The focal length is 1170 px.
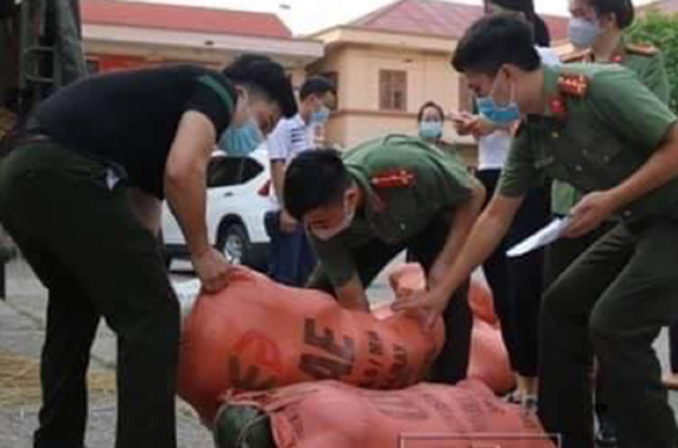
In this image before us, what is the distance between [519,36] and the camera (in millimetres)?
3124

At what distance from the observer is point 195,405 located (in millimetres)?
3433

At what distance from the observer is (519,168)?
341 centimetres

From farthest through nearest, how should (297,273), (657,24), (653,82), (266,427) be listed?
(657,24) > (297,273) > (653,82) > (266,427)

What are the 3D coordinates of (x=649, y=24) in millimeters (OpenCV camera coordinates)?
(8846, -5656, 32692)

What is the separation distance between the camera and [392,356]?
3.49 m

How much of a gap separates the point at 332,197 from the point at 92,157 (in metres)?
0.68

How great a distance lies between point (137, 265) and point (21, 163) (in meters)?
0.42

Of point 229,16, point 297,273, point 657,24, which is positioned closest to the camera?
point 297,273

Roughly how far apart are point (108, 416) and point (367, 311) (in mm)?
1342

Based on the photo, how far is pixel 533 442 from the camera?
10.5ft

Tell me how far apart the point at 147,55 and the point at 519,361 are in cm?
3085

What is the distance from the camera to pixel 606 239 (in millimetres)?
3442

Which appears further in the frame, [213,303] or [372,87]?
[372,87]

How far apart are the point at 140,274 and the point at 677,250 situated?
4.75 feet

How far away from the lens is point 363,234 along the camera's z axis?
145 inches

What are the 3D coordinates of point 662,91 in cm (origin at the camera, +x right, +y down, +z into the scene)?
(123, -51, 438)

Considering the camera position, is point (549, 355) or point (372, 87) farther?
point (372, 87)

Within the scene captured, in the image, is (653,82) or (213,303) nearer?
(213,303)

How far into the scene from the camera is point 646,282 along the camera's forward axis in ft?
10.2

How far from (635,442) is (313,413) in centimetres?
88

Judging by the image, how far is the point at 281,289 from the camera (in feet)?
11.3

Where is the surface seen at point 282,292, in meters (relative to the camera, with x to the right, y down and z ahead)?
(-0.16, 0.20, 3.42)
